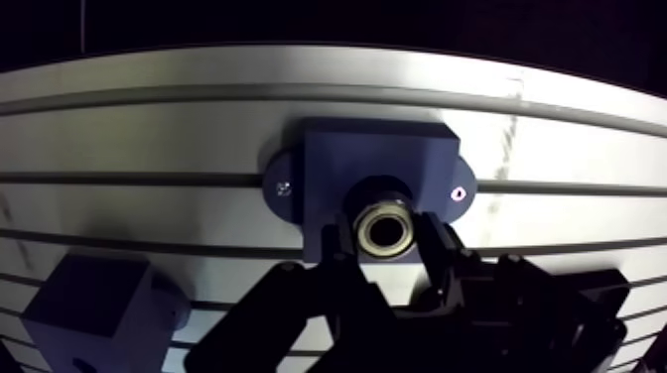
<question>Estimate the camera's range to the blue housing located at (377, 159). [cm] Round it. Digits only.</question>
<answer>18</answer>
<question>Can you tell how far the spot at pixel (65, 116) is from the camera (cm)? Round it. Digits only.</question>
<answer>19</answer>
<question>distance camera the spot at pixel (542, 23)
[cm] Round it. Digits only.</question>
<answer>17</answer>
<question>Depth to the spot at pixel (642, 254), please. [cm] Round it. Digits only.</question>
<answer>25</answer>
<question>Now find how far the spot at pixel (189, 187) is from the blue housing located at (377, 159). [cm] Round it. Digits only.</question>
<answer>11</answer>
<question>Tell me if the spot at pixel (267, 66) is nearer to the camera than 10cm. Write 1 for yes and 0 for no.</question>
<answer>0</answer>
